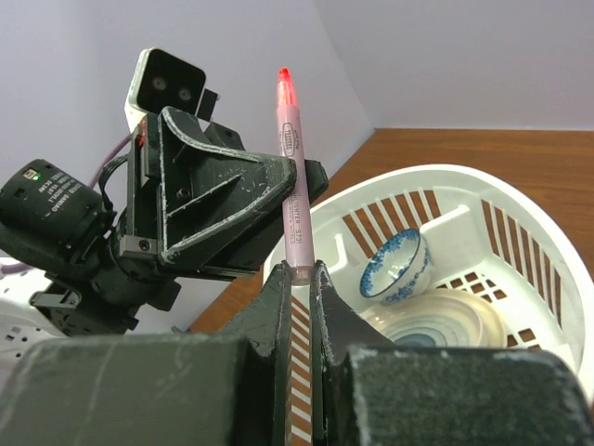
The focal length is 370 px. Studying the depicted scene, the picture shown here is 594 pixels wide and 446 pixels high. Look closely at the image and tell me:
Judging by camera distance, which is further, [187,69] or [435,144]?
[435,144]

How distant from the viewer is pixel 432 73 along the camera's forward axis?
0.747 meters

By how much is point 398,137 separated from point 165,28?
22.31 inches

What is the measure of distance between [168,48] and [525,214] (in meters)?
0.676

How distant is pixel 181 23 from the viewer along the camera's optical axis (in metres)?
0.700

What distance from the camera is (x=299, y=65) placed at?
85.8 cm

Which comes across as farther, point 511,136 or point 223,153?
point 511,136

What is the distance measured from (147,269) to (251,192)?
11.3 cm

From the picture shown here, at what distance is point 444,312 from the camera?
1.504ft

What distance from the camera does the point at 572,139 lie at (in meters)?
0.602

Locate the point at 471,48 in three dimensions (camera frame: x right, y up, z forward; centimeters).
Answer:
(29.9, 32.2, 64.7)

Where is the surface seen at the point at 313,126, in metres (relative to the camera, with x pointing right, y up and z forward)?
(0.022, 0.256, 0.919)

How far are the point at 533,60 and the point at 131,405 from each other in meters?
0.737

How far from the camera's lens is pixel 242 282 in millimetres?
829

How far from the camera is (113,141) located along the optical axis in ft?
2.244

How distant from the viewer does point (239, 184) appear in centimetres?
16.6

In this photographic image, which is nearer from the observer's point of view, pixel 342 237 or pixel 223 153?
pixel 223 153

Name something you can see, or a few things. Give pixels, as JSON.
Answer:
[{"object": "blue-patterned bowl", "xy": [395, 268]}]
